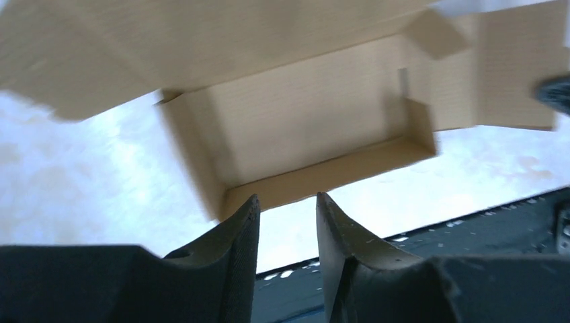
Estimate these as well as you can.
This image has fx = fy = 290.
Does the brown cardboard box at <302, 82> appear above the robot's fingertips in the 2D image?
Yes.
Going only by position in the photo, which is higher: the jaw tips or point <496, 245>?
The jaw tips are higher in the photo.
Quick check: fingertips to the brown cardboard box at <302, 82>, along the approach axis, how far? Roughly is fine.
Around 5 in to go.
